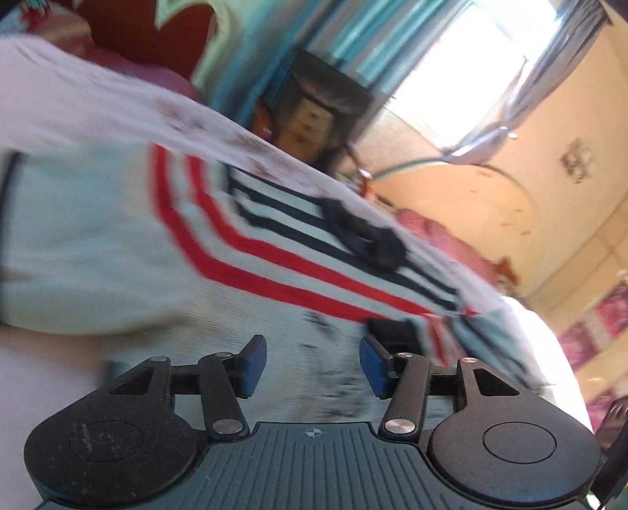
The depth of the spot at <230, 132> is fourteen inches.
Checking the spot at <483, 180> against the spot at <322, 41>, the farther from the camera turns out to be the spot at <483, 180>.
The spot at <218, 188> has a depth from the camera of ten inches.
A string stretched from the spot at <218, 188> to the spot at <227, 131> would measure six inches.
The range from the camera to the spot at <326, 379> is eight inches.
